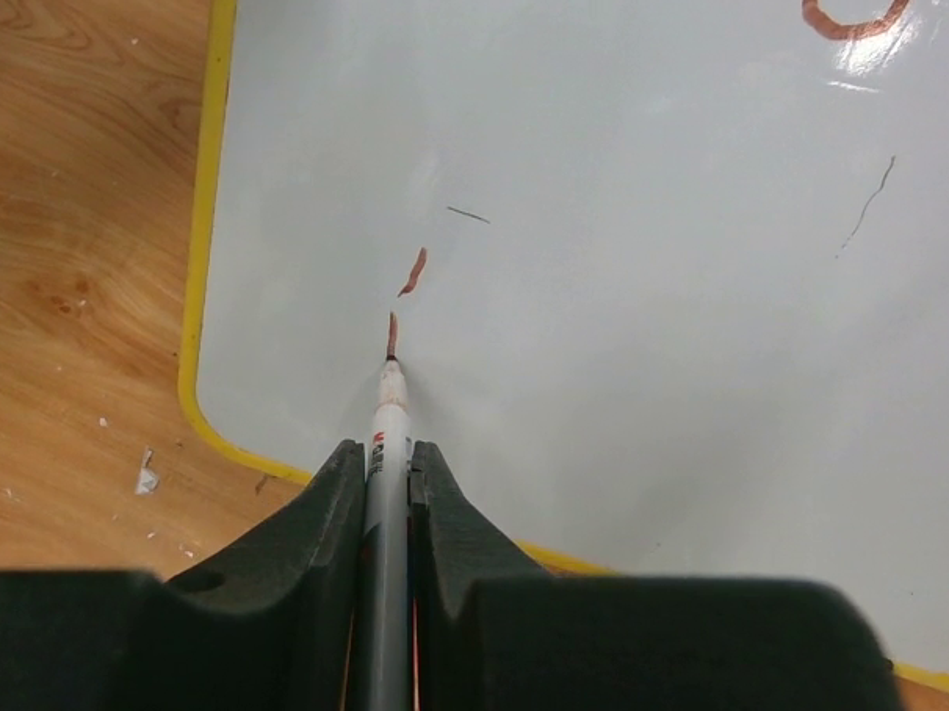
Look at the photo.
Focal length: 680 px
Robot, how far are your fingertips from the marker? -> 7 centimeters
